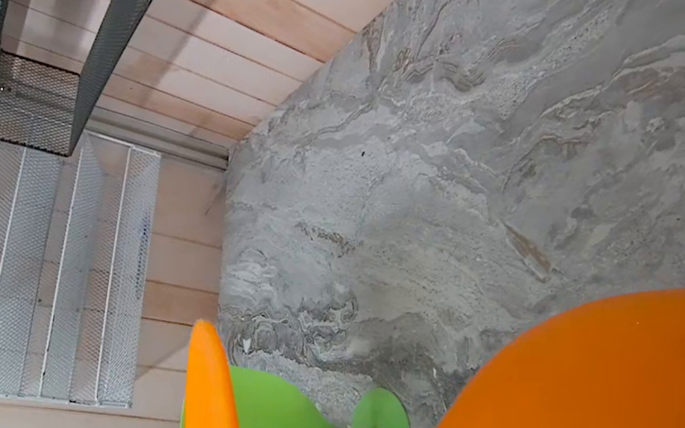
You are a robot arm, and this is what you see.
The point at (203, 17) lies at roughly 651 mm from the camera.
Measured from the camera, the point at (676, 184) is 343 mm away.
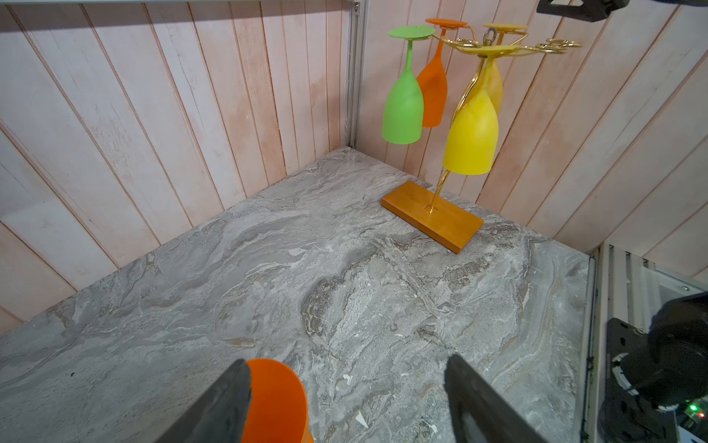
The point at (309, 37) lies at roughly 606 mm from the camera.
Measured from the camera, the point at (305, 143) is 736 mm away.
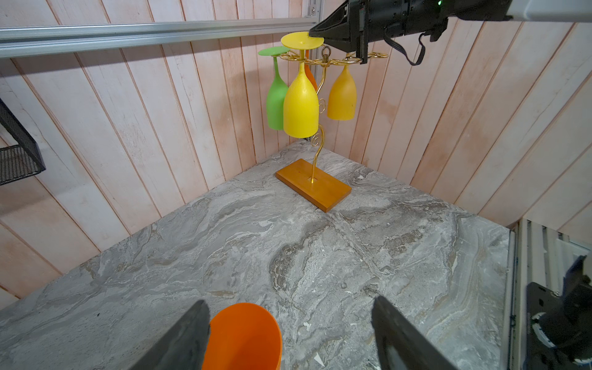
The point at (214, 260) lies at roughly 463 mm from the camera.
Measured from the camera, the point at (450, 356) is 341 mm away.
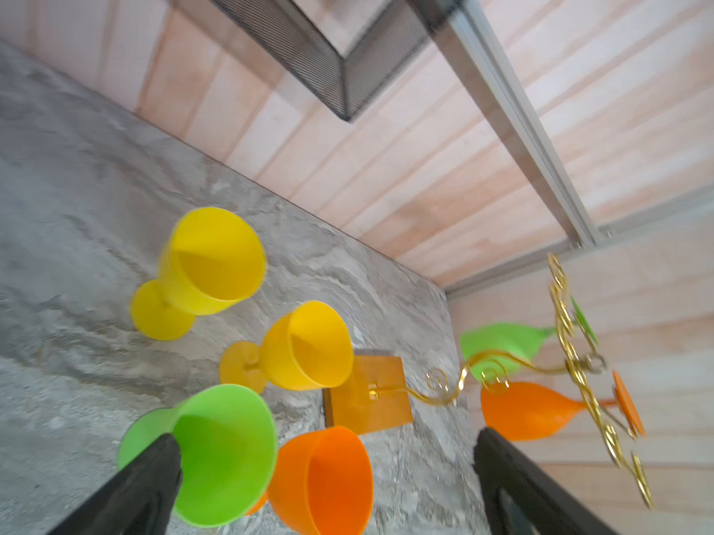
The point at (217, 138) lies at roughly 482 mm from the camera.
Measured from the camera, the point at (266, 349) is 303 mm away.
